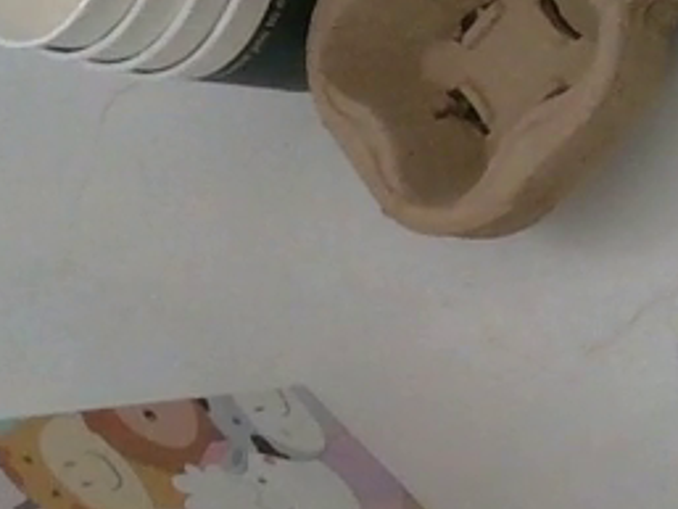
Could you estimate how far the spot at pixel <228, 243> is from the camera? 0.489 metres.
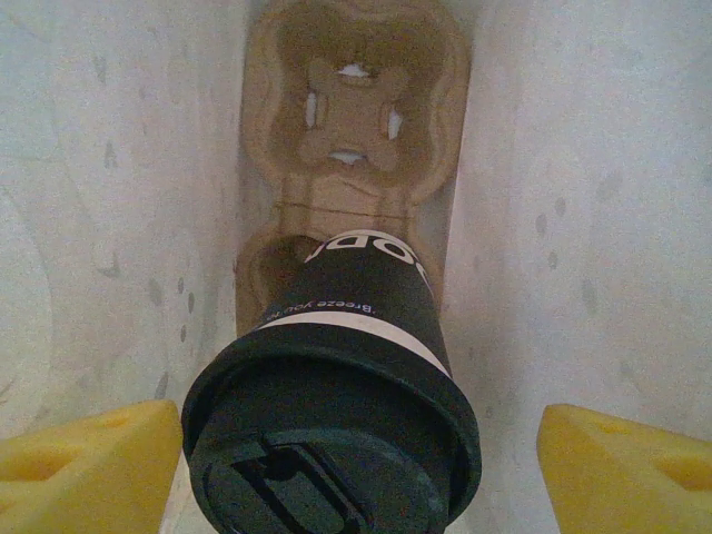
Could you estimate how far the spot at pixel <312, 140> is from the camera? 0.200 metres.
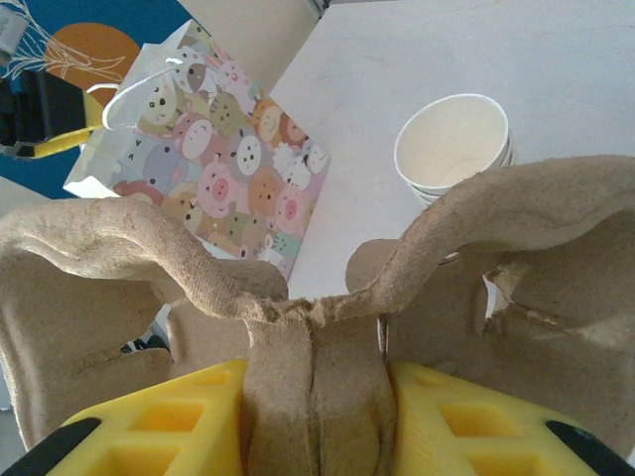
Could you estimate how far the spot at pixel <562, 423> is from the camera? 0.062 metres.
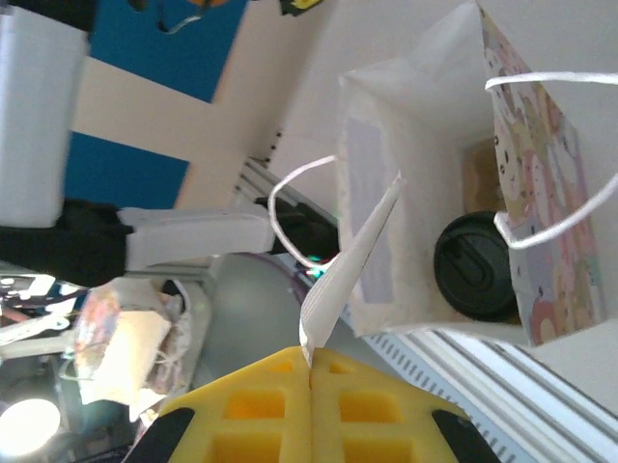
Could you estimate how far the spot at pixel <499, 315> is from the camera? 0.291 metres.
